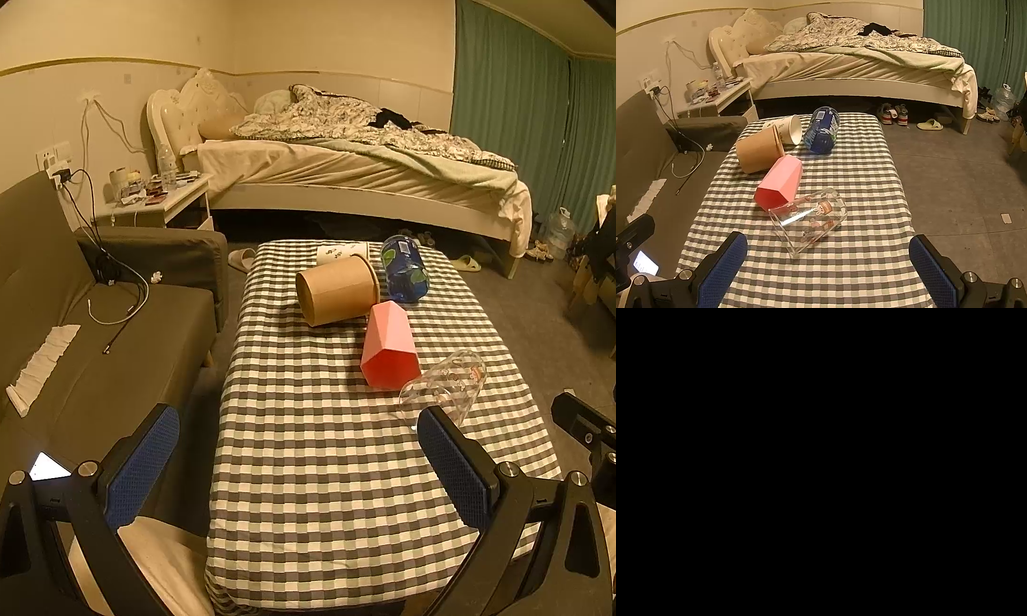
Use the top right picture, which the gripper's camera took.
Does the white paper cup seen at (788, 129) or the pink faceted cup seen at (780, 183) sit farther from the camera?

The white paper cup.

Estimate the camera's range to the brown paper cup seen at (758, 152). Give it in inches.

Approx. 13.5 in.

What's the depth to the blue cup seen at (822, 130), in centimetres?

Approx. 38.8 cm.

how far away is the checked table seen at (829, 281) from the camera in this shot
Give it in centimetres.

Approx. 23.0 cm.

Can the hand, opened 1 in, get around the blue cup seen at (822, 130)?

Nope.

